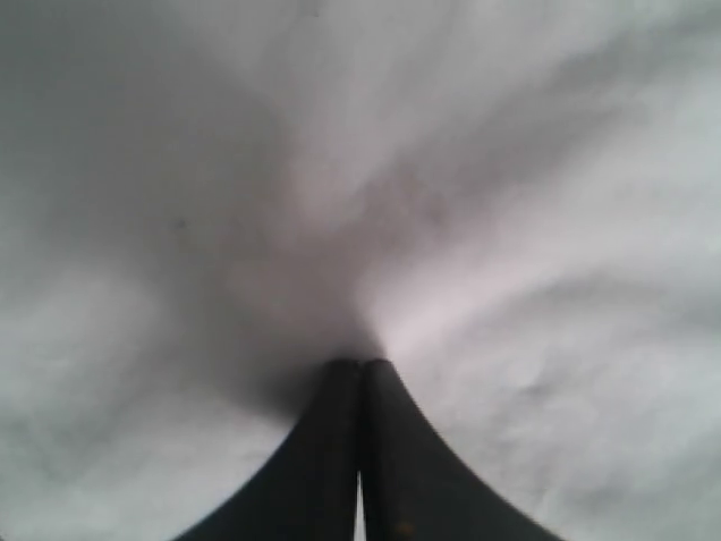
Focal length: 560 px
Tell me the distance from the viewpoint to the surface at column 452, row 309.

4.7 inches.

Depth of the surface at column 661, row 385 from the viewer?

4.8 inches.

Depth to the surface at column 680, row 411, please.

4.8 inches.

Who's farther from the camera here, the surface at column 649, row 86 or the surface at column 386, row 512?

The surface at column 649, row 86.

